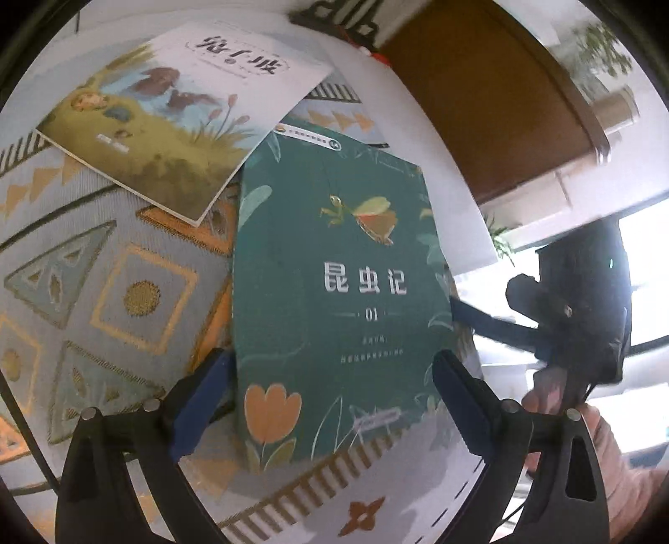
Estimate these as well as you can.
- Which is nearest the camera out of the brown board @ (x=481, y=105) and the dark green book @ (x=335, y=301)?
- the dark green book
- Which is further off, point (x=250, y=332) or point (x=248, y=94)?
- point (x=248, y=94)
- So how far away from us is point (x=499, y=211) in this picture? Give it in inches. No need to be exact.
- approx. 49 inches
- Need depth of point (x=516, y=220) from the camera. Give it in inches. No need to be exact.
- approx. 48 inches
